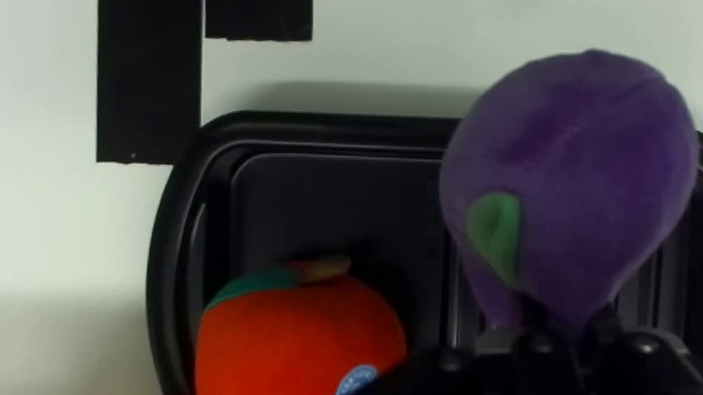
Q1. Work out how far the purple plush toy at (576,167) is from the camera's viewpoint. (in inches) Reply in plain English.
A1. About 5.3 inches.

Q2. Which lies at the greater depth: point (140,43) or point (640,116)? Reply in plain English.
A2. point (140,43)

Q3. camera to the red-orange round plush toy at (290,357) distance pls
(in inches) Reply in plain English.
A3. Depth: 9.5 inches.

